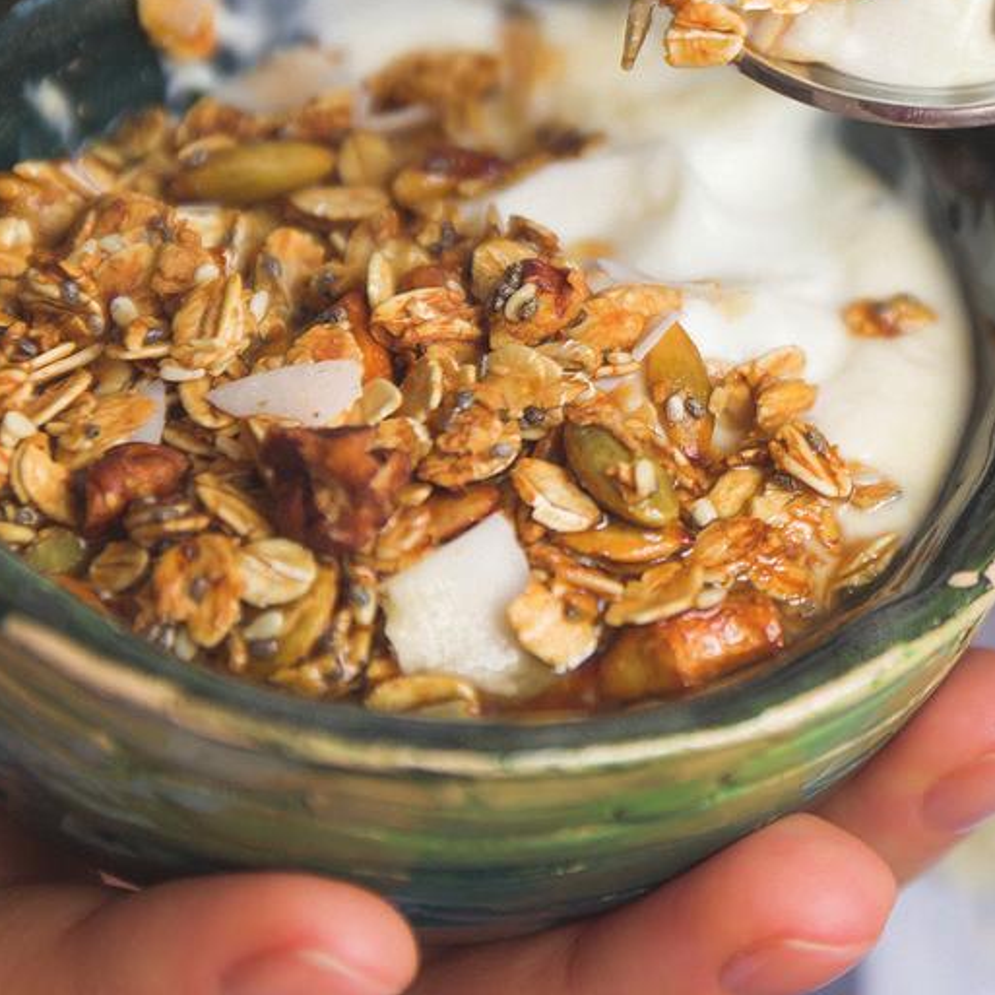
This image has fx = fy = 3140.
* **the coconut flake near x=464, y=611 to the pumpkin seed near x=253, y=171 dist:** 2 inches
